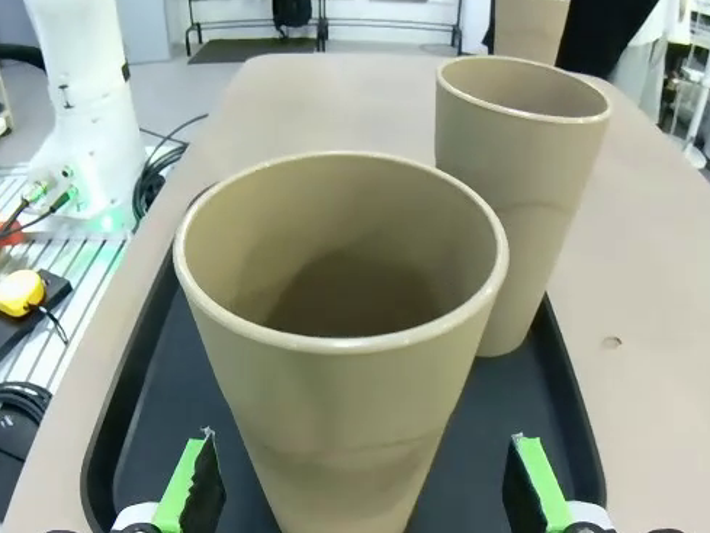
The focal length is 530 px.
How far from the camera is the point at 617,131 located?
58.8 cm

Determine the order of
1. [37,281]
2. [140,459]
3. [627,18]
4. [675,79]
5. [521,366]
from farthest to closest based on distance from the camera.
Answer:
[675,79] → [627,18] → [37,281] → [521,366] → [140,459]

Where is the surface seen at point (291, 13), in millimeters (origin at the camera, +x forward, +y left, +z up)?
(3372, 442, 1776)

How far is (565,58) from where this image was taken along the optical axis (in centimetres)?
139.0

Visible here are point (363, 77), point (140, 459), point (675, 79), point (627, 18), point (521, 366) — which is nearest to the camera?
point (140, 459)

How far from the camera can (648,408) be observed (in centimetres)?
27.6

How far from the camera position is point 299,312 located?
0.659 feet

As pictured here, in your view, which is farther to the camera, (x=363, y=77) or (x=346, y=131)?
(x=363, y=77)

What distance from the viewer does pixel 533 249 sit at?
0.25 meters

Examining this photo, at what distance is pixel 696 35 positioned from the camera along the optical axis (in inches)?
89.39

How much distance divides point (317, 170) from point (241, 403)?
77mm

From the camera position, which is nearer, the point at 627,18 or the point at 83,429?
the point at 83,429

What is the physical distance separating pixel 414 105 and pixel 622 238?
30.6 cm

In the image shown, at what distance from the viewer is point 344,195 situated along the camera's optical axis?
0.17 meters

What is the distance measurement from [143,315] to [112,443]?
8.9 cm

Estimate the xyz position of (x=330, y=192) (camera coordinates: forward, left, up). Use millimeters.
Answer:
(172, 8, 24)

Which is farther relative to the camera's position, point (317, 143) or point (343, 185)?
point (317, 143)

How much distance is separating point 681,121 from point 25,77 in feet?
15.93

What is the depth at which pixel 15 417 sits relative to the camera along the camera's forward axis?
0.41m

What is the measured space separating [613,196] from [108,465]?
1.552 ft

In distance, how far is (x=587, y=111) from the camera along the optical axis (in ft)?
0.77

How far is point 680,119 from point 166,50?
11.695 feet

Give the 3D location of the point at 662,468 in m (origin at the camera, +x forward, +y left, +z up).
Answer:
(0.243, -0.174, -0.111)
